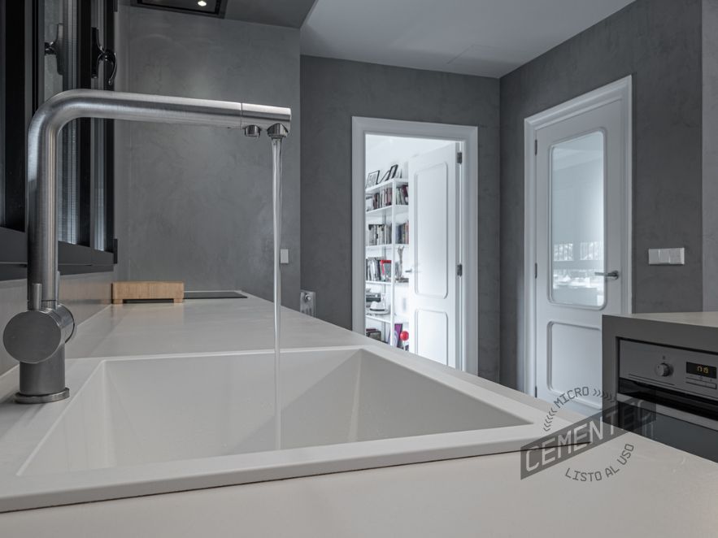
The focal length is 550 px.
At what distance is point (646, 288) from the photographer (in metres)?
2.82

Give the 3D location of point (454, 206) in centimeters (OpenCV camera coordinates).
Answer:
(71, -46, 406)

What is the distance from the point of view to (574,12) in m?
3.00

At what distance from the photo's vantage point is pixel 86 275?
1461mm

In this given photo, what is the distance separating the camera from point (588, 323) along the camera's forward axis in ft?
10.6

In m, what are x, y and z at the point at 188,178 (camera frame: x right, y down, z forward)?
(-0.93, -0.49, 2.99)

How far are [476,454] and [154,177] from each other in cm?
285

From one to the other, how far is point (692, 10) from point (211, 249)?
104 inches

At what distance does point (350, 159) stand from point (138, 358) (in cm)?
297

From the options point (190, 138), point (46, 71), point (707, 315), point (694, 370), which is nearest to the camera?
point (46, 71)

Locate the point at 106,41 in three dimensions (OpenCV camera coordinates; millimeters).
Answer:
(-957, -860, 2086)

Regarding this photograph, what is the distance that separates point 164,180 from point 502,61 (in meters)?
2.33

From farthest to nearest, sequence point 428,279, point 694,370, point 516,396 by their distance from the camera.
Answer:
point 428,279, point 694,370, point 516,396

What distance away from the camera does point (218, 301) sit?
2.14 m

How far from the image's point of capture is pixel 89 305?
1.44 metres

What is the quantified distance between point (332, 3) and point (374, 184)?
142 inches

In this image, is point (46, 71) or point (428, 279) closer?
point (46, 71)

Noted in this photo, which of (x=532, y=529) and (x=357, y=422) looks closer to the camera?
(x=532, y=529)

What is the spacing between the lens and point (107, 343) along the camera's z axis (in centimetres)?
96

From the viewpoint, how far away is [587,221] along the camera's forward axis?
3.23 meters

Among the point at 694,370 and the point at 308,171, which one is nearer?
the point at 694,370

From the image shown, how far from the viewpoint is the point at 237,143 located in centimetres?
305

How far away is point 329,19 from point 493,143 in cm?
154
